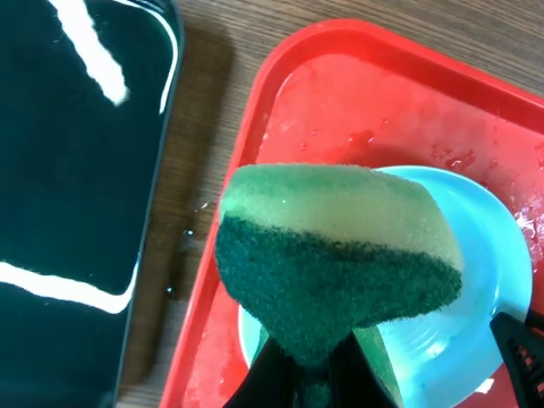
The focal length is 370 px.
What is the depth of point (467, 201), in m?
0.220
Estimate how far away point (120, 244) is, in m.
0.206
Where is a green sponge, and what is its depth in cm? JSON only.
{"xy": [340, 258], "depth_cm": 6.3}
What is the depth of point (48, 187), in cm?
19.2
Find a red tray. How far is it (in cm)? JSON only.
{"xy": [365, 101], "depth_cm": 20.4}
